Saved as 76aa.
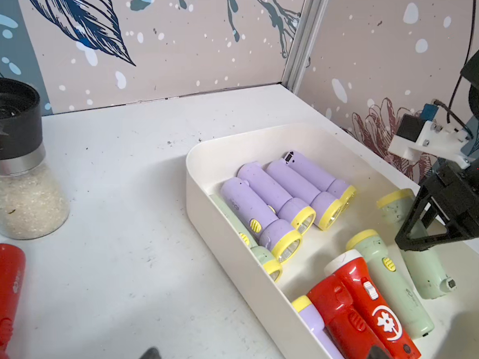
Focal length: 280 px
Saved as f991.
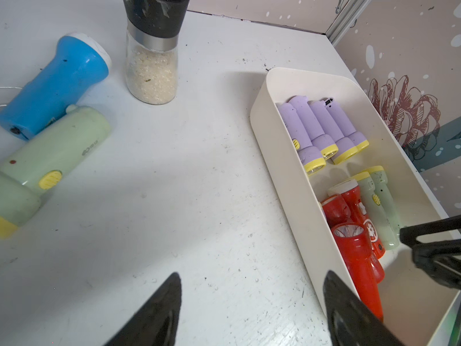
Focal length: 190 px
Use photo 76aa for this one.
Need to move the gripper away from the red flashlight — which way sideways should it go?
left

